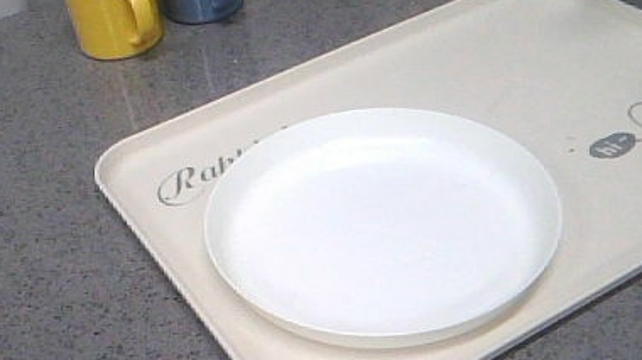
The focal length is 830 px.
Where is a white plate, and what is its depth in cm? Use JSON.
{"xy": [372, 229], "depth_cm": 44.4}
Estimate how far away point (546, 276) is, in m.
0.41
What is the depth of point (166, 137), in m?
0.53
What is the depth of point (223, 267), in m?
0.43
